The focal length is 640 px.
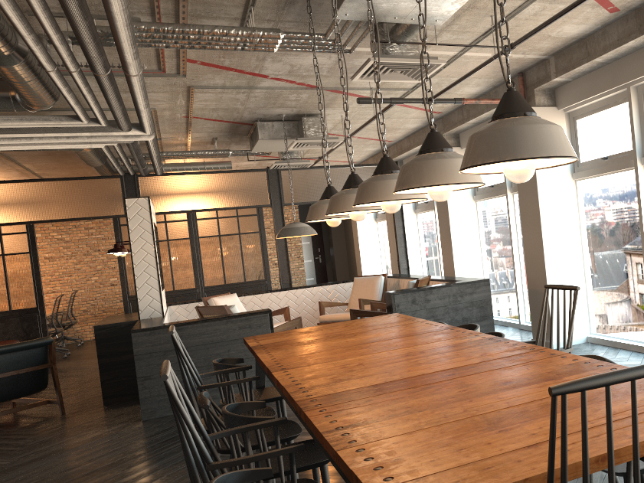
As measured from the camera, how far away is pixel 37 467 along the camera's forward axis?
549 centimetres

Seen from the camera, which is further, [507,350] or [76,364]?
[76,364]

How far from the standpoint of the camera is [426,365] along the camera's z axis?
290 centimetres

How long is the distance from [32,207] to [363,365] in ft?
27.2

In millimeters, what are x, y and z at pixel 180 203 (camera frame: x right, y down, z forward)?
(-2005, -558, 10706)

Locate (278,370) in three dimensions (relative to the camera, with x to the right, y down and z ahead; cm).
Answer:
(-20, 64, 340)

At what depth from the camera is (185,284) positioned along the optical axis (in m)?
11.7

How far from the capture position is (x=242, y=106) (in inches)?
317

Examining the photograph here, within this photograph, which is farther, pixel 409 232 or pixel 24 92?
pixel 409 232

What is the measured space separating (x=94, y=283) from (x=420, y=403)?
44.8 feet

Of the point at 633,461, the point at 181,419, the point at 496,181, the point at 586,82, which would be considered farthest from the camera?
the point at 496,181

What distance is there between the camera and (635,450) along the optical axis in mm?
1309

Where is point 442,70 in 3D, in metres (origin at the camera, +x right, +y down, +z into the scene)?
(1.23, -1.80, 6.68)

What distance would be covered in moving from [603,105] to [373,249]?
9.09m

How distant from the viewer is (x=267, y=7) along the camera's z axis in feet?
15.9

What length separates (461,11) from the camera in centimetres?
492

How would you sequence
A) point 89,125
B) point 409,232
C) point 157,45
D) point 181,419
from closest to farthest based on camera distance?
point 181,419, point 157,45, point 89,125, point 409,232

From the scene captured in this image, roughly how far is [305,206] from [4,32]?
552 inches

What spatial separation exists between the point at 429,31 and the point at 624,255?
2926mm

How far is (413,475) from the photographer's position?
1.57 metres

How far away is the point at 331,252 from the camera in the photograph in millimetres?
17839

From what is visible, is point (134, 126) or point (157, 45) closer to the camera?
point (157, 45)

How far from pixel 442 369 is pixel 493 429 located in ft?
3.10
